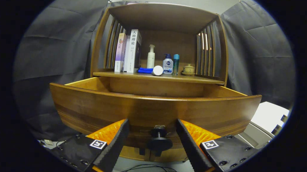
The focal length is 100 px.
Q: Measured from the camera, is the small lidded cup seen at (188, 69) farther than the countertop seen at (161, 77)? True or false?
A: True.
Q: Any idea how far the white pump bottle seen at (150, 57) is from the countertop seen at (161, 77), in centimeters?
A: 28.4 centimeters.
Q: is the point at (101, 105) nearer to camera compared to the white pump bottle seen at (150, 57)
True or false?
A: True.
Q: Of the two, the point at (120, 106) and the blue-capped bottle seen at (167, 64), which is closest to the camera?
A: The point at (120, 106).
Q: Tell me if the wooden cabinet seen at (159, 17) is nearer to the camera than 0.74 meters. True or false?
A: True.
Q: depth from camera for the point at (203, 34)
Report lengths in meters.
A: 0.493 meters.
